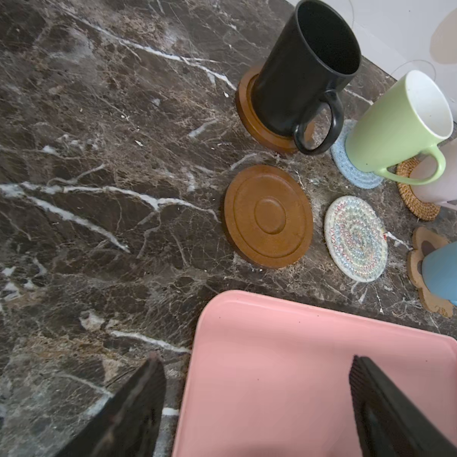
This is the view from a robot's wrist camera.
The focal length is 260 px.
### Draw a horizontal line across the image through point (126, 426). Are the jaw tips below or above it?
above

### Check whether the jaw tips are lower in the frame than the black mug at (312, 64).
yes

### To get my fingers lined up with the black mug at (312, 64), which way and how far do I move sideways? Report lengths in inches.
right by 2.0 in

